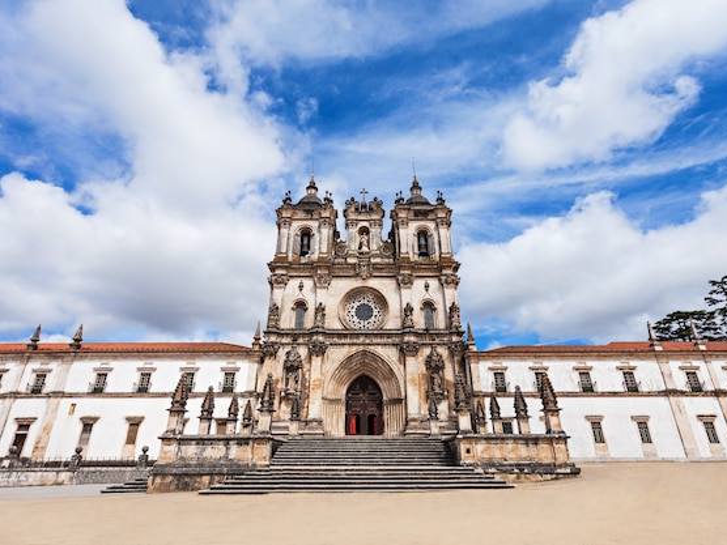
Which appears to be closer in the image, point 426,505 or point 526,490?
point 426,505

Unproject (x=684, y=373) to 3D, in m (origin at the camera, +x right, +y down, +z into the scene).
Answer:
(21.40, 6.72, 27.11)

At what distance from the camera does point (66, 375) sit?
27.5m

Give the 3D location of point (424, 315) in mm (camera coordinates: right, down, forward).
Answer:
(4255, 3026, 28566)

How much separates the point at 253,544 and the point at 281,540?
0.51m

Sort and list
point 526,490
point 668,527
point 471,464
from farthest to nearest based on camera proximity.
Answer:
point 471,464 > point 526,490 > point 668,527

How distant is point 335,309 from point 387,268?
4832mm

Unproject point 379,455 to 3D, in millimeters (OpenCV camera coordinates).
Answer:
(707, 7827, 17505)

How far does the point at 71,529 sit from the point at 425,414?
65.6ft

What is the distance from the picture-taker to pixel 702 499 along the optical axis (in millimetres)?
9736

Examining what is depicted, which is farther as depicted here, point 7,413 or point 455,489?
point 7,413

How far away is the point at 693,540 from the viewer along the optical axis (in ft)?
19.4

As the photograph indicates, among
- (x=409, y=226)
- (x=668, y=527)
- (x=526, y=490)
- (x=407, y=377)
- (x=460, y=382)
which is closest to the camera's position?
(x=668, y=527)

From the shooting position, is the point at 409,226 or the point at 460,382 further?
the point at 409,226

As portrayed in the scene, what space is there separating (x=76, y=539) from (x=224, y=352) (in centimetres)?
2153

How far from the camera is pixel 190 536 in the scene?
713 cm

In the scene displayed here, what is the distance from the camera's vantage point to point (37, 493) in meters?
15.1

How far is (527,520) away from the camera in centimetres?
785

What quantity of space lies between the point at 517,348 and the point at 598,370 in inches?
207

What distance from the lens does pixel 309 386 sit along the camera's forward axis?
2580 cm

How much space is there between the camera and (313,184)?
37.1 m

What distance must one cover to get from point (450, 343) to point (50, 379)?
26.7 m

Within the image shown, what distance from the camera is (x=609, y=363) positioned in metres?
27.5
